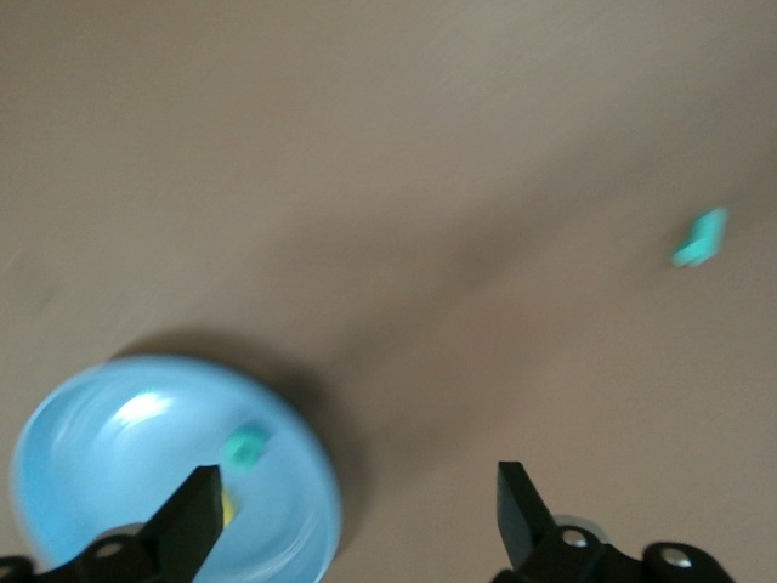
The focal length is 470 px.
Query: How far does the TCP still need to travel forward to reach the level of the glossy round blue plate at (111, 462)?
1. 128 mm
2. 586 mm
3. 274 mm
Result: 1
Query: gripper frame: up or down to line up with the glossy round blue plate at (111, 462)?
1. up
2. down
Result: 2
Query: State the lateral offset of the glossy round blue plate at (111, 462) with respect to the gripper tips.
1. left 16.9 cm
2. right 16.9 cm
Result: 1
